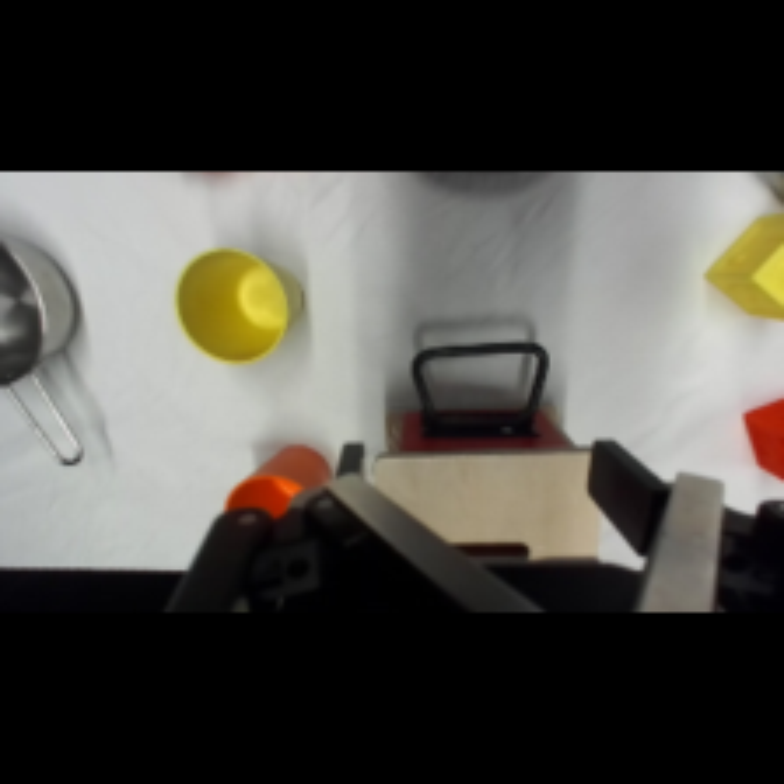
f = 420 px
If the metal pan at pixel (50, 309) had to be moved to sit on the centre marker, should it go left or right? Answer: right
Which way should the yellow cup at pixel (236, 306) slide to get closer to the centre of the photo, right or left? Answer: right
For the slowest grab of the yellow cup at pixel (236, 306), should the gripper parked at the left or right edge of the picture be used? Answer: right
